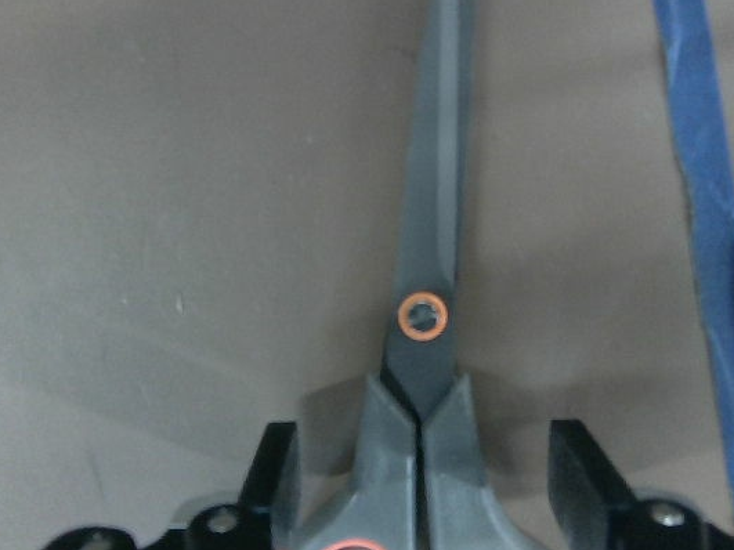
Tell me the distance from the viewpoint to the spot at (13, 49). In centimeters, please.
approx. 14.5cm
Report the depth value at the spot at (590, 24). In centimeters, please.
approx. 13.5cm
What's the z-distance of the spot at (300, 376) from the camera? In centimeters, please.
approx. 15.6cm
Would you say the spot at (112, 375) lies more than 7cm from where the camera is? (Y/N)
Y
